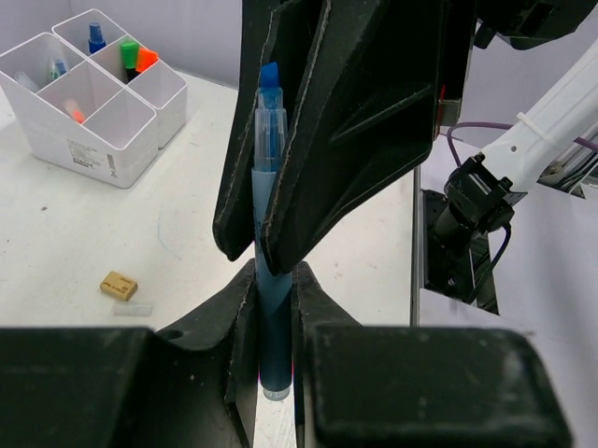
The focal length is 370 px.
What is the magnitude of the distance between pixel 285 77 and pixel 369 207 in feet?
1.613

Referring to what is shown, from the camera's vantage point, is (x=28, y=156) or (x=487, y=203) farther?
(x=28, y=156)

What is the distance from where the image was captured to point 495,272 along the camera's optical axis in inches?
22.18

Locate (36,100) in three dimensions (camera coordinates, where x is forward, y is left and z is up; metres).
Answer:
(0.413, 0.290, 0.145)

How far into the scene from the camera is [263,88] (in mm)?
93

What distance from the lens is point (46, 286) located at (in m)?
0.393

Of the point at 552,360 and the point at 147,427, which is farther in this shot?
the point at 552,360

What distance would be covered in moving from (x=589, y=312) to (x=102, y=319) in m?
0.671

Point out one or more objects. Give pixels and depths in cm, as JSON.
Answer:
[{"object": "blue pen", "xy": [273, 322], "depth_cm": 11.4}, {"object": "green cap", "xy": [129, 51], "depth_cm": 53.2}, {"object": "orange cap", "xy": [146, 58], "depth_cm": 54.0}]

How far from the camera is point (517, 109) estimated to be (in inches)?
26.98

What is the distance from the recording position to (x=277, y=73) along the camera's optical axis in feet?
0.307

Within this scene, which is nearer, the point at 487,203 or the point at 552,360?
the point at 487,203

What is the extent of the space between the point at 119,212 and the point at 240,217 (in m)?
0.426

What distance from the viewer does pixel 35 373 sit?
0.032 meters

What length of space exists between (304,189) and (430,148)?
0.062 m

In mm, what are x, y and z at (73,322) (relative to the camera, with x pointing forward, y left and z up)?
(376, 226, -98)

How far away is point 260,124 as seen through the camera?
9.4cm

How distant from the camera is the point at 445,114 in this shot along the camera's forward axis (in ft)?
0.451
